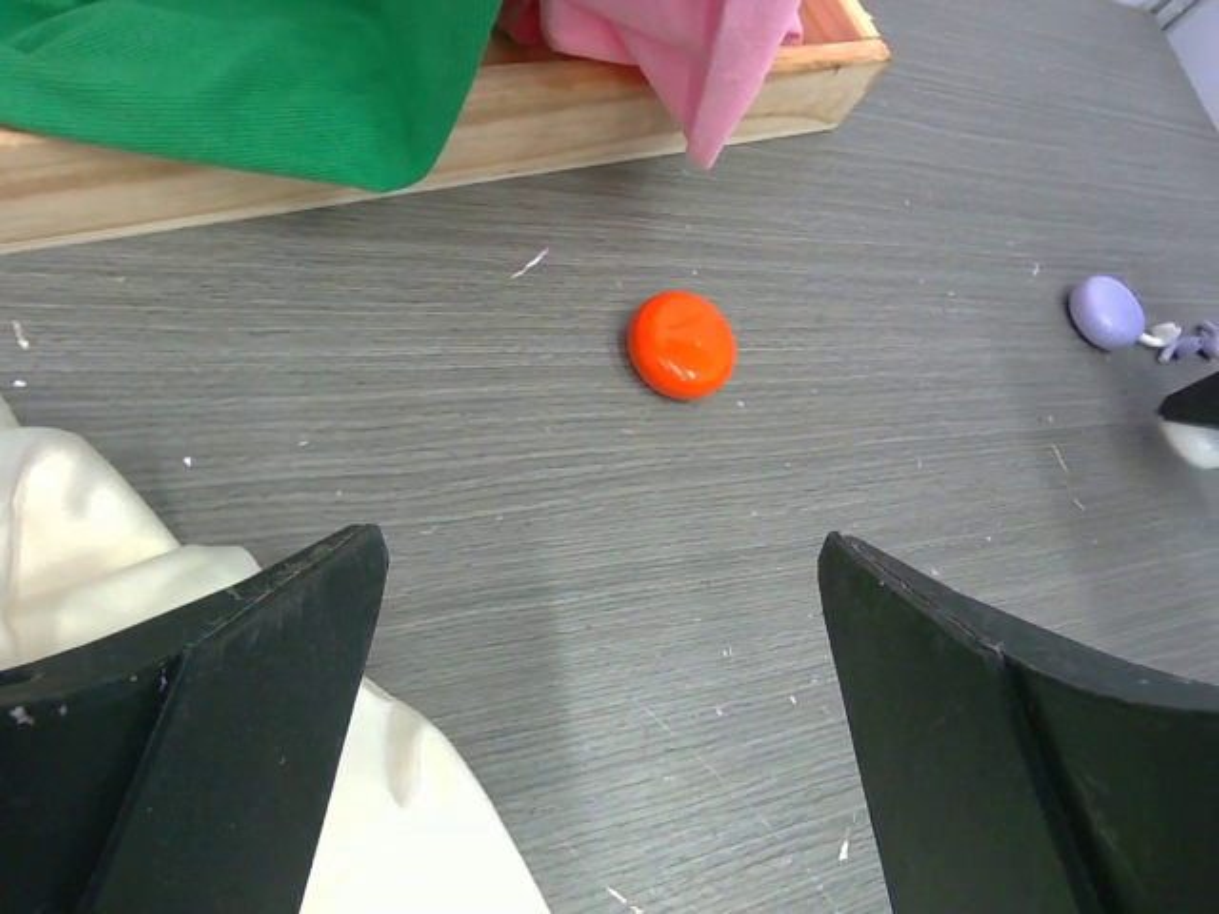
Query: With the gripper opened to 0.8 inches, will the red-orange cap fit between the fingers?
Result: No.
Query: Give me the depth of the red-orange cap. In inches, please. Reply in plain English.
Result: That's 12 inches.
